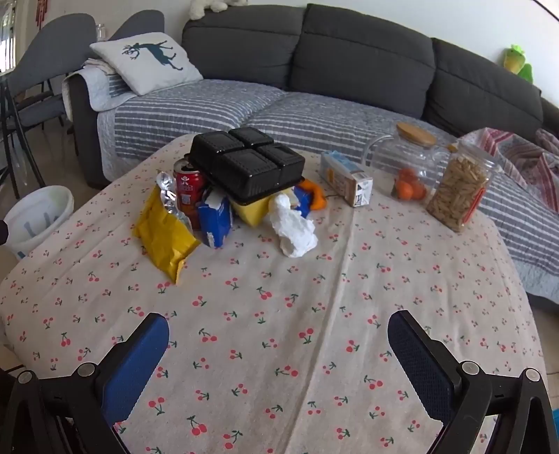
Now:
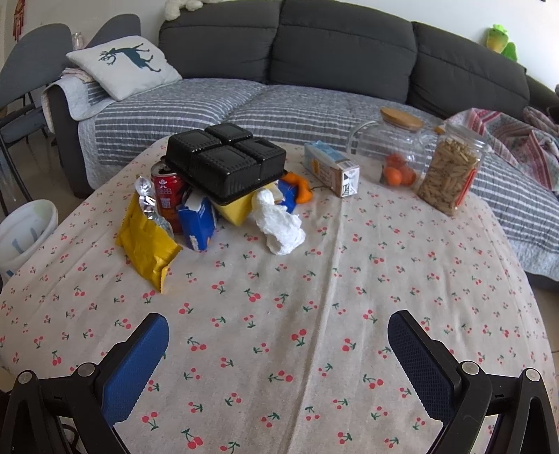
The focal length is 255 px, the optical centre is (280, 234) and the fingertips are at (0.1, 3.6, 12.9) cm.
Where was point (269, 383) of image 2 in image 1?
[275, 376]
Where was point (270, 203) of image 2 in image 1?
[287, 207]
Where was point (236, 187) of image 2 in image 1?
[256, 189]
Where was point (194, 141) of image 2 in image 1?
[219, 142]
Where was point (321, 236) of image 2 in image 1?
[332, 242]
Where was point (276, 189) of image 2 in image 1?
[292, 194]
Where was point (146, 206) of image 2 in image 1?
[166, 200]
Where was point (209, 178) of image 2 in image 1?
[231, 179]
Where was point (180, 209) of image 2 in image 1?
[200, 206]
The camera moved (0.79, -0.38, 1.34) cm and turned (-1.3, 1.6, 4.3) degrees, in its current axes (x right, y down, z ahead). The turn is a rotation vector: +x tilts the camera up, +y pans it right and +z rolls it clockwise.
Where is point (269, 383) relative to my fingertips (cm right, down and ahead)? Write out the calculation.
Match in image 1: (275, 376)
Lens distortion: too large to triangulate
Depth by eye ≈ 17.9 cm
Right of the camera ≈ -0.9 cm
Down from the camera ≈ 11.9 cm
Offset = (right, down, depth) - fingertips = (-0.9, 11.9, 17.9) - (0.1, 3.6, 12.9) = (-1.0, 8.3, 5.0) cm
Between the fingers? no
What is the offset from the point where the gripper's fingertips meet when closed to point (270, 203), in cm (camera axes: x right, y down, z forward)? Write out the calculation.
Match in image 1: (287, 207)
Lens distortion: small
Corrected for the turn = (287, 207) rotated by (1.3, -1.6, -4.3) degrees = (278, 201)
Parallax in x = 278 - 270 = 8 px, too small to triangulate
Depth by eye ≈ 28.8 cm
Right of the camera = (x - centre x) · depth / focal length = (270 - 280) · 28.8 / 255 = -1.1 cm
Down from the camera = (y - centre y) · depth / focal length = (203 - 234) · 28.8 / 255 = -3.5 cm
Offset = (right, down, depth) - fingertips = (-1.1, -3.5, 28.8) - (0.1, 3.6, 12.9) = (-1.2, -7.1, 15.9) cm
Between the fingers? no
